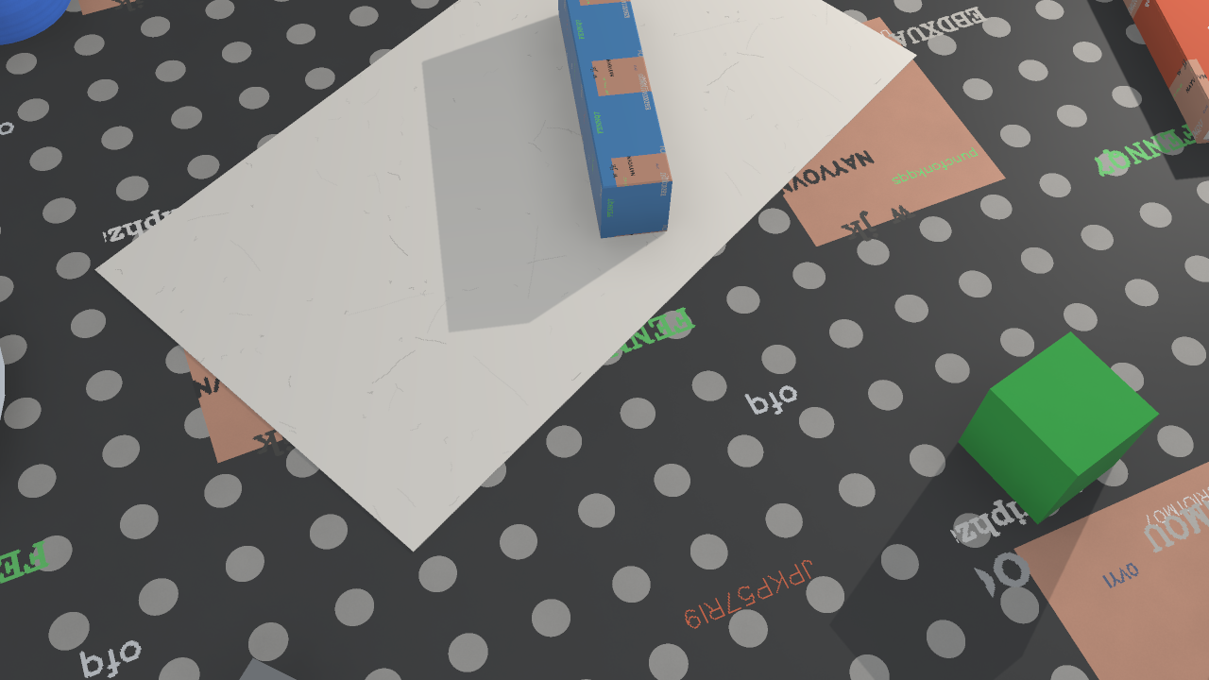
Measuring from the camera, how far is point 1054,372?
57.0cm

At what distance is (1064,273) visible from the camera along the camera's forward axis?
2.195 ft

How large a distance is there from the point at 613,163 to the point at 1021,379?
236 mm

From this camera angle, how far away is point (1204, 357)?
64.2 centimetres

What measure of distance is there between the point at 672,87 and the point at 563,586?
32.6cm

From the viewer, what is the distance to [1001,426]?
57.2 centimetres

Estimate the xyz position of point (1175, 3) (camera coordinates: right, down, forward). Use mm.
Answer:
(357, -211, 749)

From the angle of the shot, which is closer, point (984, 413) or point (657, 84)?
point (984, 413)

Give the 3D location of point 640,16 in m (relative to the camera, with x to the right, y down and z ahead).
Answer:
(0.023, -0.207, 0.768)

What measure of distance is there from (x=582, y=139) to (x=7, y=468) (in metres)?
0.357

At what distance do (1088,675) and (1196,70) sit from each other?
0.382 m

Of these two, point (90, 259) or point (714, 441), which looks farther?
point (90, 259)

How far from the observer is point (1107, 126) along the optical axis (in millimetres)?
727

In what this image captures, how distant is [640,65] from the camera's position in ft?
2.238

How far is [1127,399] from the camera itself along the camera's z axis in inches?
22.18

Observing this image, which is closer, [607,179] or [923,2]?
[607,179]

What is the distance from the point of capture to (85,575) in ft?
1.855
